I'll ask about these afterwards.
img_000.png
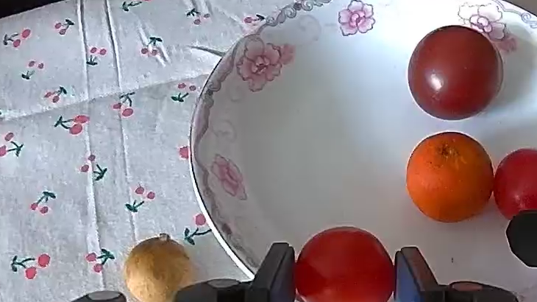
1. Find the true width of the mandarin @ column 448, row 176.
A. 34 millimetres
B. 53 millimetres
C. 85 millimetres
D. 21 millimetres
A. 34 millimetres
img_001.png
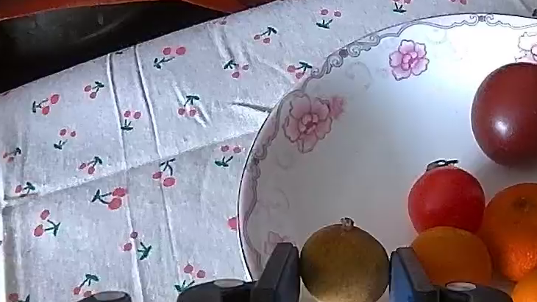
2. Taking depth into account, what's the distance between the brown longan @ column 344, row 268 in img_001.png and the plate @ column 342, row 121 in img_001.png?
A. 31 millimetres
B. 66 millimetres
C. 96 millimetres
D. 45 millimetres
C. 96 millimetres
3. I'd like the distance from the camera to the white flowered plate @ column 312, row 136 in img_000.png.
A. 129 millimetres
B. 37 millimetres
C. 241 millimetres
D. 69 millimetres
C. 241 millimetres
